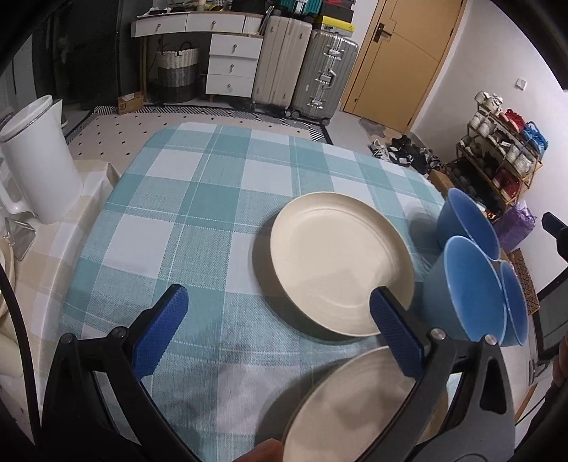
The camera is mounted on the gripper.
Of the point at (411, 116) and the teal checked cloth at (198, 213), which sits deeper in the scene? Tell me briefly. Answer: Probably the point at (411, 116).
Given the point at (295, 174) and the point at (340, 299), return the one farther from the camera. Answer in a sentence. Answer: That's the point at (295, 174).
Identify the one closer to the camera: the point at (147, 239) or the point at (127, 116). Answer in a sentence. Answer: The point at (147, 239) is closer to the camera.
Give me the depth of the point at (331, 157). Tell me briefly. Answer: Roughly 18.7 inches from the viewpoint.
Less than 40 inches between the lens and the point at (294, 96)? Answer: no
